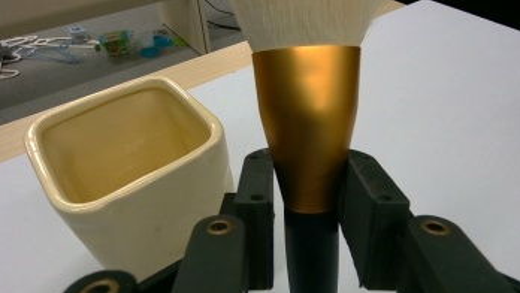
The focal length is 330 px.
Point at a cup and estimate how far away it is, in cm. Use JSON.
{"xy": [124, 171], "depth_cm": 21.5}
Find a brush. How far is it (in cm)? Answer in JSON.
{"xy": [305, 117], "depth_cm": 7.4}
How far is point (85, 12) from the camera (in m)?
1.340
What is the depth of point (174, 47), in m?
1.835
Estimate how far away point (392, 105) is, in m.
0.364
